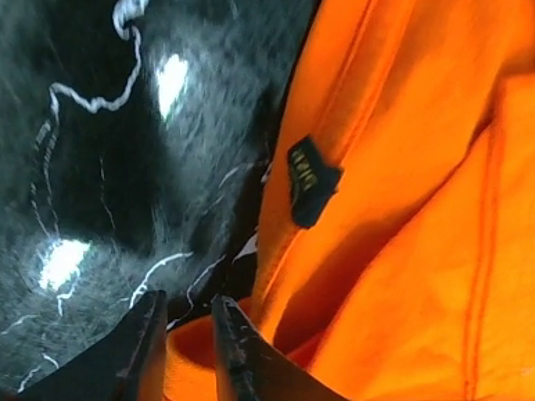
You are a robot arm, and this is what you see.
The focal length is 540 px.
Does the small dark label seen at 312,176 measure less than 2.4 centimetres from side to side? yes
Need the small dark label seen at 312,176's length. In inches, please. My estimate is 0.8 inches.
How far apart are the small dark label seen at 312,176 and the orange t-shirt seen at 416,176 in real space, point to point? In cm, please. It comes to 4.2 centimetres.
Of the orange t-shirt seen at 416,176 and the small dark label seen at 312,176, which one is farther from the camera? The orange t-shirt, by depth.
